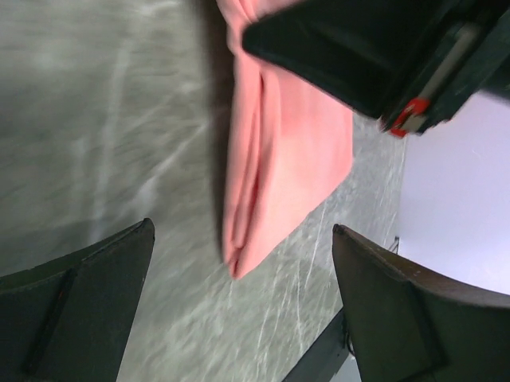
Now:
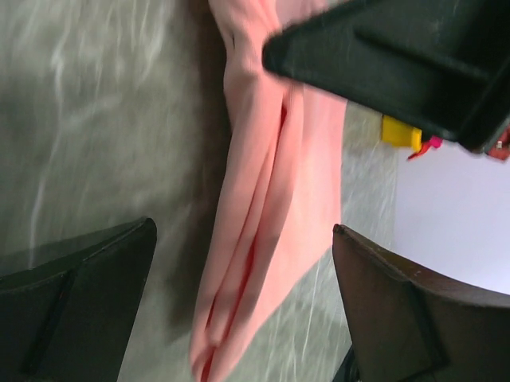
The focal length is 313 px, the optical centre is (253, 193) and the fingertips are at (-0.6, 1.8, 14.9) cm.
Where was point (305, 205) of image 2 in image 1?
[317, 137]
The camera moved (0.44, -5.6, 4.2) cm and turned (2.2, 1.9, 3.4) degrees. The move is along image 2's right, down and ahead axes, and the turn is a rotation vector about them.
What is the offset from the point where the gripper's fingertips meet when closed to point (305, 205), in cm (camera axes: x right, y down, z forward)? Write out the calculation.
Match in image 1: (317, 137)
Lens distortion: small
Corrected for the turn = (317, 137) rotated by (-2.2, -1.9, -3.4) degrees = (303, 146)
Disparity in y = 146 - 205 = -59 px
Pixels from centre = 146 - 193 = -47 px
Depth = (focal length * move down - pixels from centre * move ahead) / disparity = (313 * (-5.6) - (-47) * 4.2) / (-59) = (-1752.8 - (-197.4)) / (-59) = -1555.4 / (-59) = 26.4 cm
Right of the camera = (x - centre x) * depth / focal length = (305 - 253) * 26.4 / 313 = 4.4 cm
Down from the camera = (y - centre y) * depth / focal length = (205 - 193) * 26.4 / 313 = 1.0 cm
From the fingertips = (right, down, depth) - fingertips = (4.4, 1.0, 26.4) - (-0.6, 1.8, 14.9) = (5.0, -0.8, 11.5) cm
Between the fingers? no
